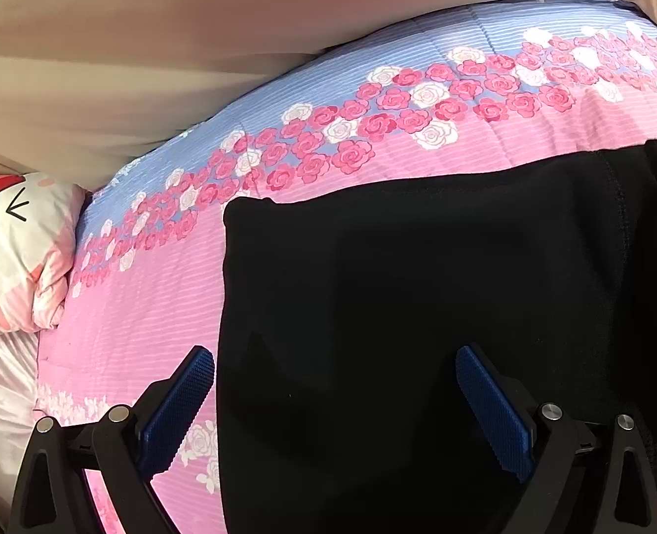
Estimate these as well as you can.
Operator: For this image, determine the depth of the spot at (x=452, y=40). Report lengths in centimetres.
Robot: ~25.0 centimetres
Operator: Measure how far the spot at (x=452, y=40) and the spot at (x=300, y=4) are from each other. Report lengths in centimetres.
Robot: ~17.1 centimetres
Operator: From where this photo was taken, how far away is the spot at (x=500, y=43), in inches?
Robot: ~8.8 inches
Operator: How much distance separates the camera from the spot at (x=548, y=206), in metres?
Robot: ~0.138 metres
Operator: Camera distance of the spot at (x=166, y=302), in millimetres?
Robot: ~278 millimetres
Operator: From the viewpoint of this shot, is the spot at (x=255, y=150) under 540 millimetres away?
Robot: yes
